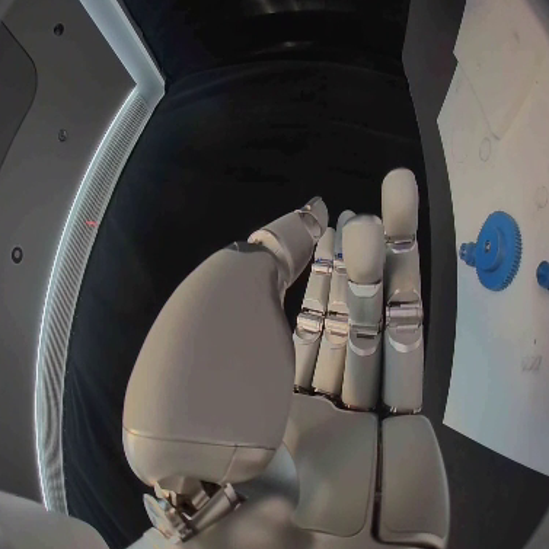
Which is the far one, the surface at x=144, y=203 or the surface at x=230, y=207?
The surface at x=144, y=203
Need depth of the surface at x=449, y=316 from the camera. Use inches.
8.2 inches
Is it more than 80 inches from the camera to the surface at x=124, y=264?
No
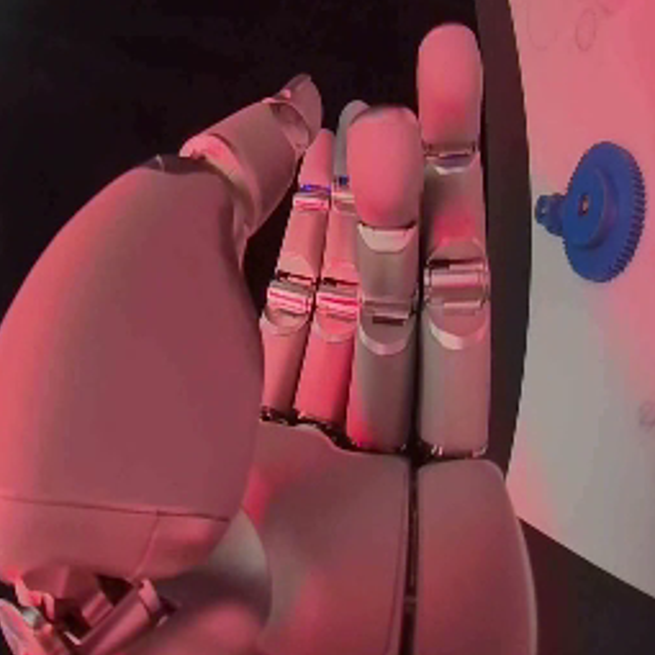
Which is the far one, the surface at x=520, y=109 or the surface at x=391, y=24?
The surface at x=391, y=24
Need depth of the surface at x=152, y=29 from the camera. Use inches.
23.6 inches
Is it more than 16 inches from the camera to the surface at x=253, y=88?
Yes
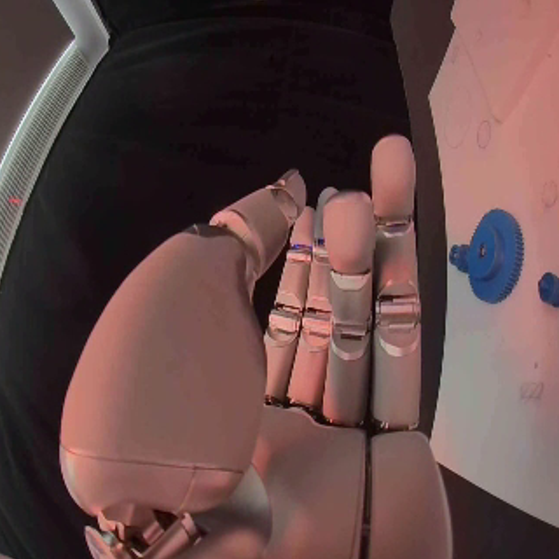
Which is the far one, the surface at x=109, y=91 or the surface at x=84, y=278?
The surface at x=109, y=91
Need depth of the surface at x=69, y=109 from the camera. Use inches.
37.1 inches
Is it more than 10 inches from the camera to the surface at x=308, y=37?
Yes
